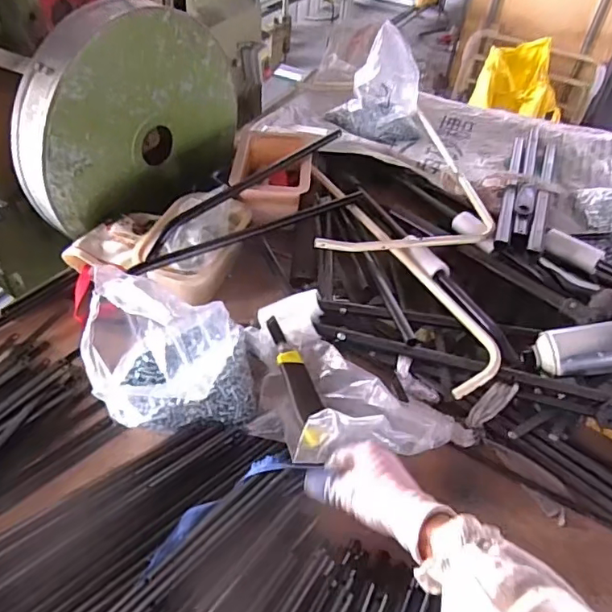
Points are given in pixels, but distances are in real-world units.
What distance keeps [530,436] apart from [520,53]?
6.181ft

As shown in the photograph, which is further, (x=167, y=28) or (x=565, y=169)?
(x=565, y=169)

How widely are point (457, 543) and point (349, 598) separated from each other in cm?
12.7

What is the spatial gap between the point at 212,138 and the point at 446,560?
859 mm

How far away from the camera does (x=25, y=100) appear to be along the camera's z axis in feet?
2.438

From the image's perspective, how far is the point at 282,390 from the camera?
26.95 inches

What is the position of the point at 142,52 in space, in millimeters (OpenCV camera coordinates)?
(-250, -388, 801)

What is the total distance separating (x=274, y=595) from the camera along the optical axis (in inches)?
18.50

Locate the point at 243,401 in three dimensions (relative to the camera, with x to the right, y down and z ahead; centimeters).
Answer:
(-7.9, 12.1, 66.6)

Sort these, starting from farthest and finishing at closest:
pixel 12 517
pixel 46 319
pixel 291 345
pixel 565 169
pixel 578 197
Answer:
1. pixel 565 169
2. pixel 578 197
3. pixel 46 319
4. pixel 291 345
5. pixel 12 517

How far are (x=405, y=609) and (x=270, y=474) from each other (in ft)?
0.590

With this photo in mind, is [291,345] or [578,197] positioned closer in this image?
[291,345]

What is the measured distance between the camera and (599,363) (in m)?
0.665

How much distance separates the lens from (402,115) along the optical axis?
122.7 centimetres

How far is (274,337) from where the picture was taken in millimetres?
700

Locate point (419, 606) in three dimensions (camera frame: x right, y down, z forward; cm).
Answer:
(10.8, 28.6, 49.9)

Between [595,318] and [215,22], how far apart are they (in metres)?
0.996

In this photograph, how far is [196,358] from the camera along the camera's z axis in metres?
0.652

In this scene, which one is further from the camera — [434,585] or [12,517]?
[12,517]

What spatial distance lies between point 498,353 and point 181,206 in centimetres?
52.7

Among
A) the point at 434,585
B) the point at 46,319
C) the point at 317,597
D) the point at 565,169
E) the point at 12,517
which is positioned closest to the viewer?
the point at 434,585

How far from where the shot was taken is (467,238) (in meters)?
0.832

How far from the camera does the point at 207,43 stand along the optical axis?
0.911 metres
